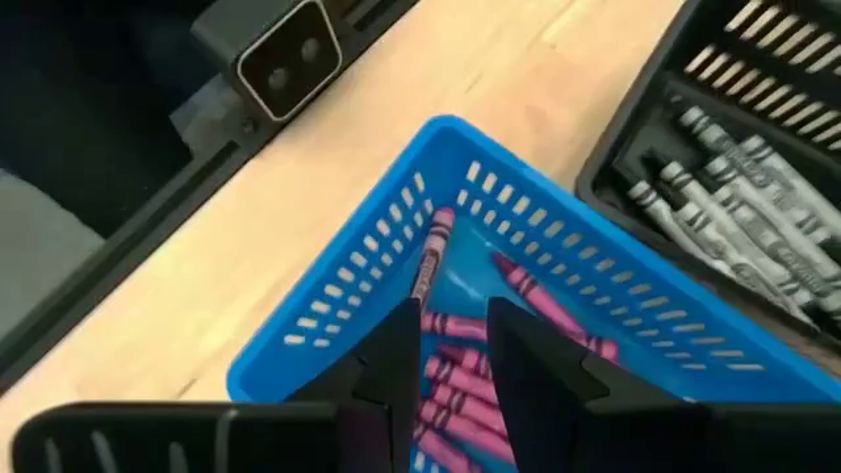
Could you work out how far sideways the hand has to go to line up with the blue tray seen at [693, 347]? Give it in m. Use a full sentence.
To be in line with the blue tray seen at [693, 347], the fingertips should slide 0.089 m to the right.
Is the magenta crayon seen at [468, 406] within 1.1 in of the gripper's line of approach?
No
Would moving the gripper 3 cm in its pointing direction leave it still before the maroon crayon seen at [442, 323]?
Yes
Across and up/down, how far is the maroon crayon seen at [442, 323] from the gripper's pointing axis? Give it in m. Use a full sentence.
The gripper should go 0.001 m to the left and 0.041 m down.
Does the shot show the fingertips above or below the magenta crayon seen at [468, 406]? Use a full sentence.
The fingertips appear above the magenta crayon seen at [468, 406] in the shot.
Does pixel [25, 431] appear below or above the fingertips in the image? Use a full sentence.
Pixel [25, 431] appears below the fingertips in the image.
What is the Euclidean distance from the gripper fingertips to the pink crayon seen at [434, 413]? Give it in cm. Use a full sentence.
The gap between the jaw tips and the pink crayon seen at [434, 413] is about 8.0 cm.
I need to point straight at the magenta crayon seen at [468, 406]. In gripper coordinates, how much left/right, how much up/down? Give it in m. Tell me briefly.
It's 0.009 m to the right and 0.067 m down.
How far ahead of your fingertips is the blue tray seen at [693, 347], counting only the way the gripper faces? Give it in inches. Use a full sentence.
The approach-axis offset between the TCP and the blue tray seen at [693, 347] is 1.3 in.
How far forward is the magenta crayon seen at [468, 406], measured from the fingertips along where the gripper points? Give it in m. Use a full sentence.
The gripper's remaining advance to be level with the magenta crayon seen at [468, 406] is 0.039 m.
